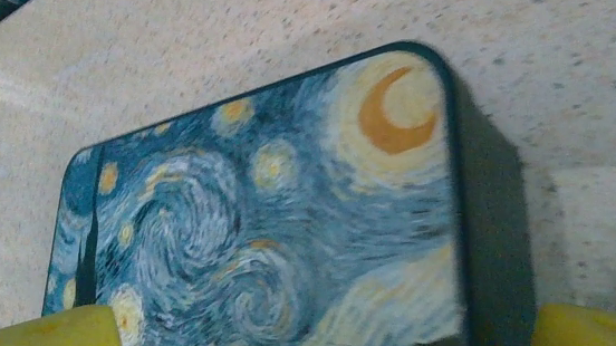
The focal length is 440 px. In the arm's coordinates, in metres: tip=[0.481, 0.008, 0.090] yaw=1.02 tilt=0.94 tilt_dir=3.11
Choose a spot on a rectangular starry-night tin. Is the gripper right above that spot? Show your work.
Rectangular starry-night tin: pixel (272, 238)
Where the gripper would land: (335, 325)
Gap right in the picture: about -0.019 m
Gap up in the picture: about 0.021 m
Picture right, in the arm's axes = (cos(yaw), sin(yaw)) = (cos(1.02), sin(1.02)) = (0.523, 0.852)
Picture up, in the arm's axes = (-sin(yaw), cos(yaw)) = (-0.852, 0.523)
Move = gap right * picture right + gap up * picture up = -0.019 * (0.523, 0.852) + 0.021 * (-0.852, 0.523) = (-0.028, -0.005) m
Goal = tip + move = (0.481, 0.008) + (-0.028, -0.005) = (0.453, 0.003) m
Distance to move = sqrt((-0.028)^2 + (-0.005)^2) = 0.028 m
Lined up (within 0.02 m)? 0.028 >= 0.02, so no
